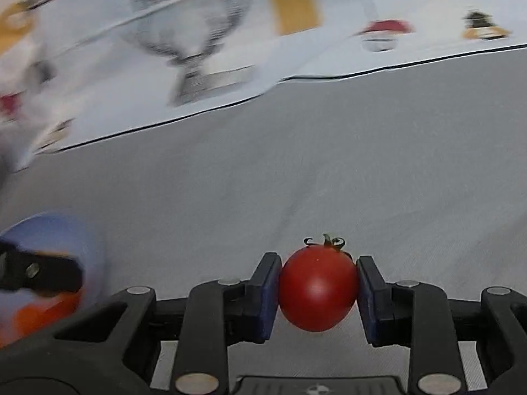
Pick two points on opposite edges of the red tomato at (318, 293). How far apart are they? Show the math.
True size ≈ 2.9 cm
Edge pixels: (318, 244), (318, 331)
Apparent size = 331 − 244 = 87 px
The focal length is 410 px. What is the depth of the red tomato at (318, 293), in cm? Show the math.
Distance from the camera = focal length × true size ÷ apparent size = 410 × 2.9 ÷ 87 = 13.7 cm
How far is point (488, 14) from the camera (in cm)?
47.8
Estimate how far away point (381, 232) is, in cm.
29.0
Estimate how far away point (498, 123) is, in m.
0.343
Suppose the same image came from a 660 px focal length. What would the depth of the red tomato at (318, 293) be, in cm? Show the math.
Distance from the camera = focal length × true size ÷ apparent size = 660 × 2.9 ÷ 87 = 22.0 cm
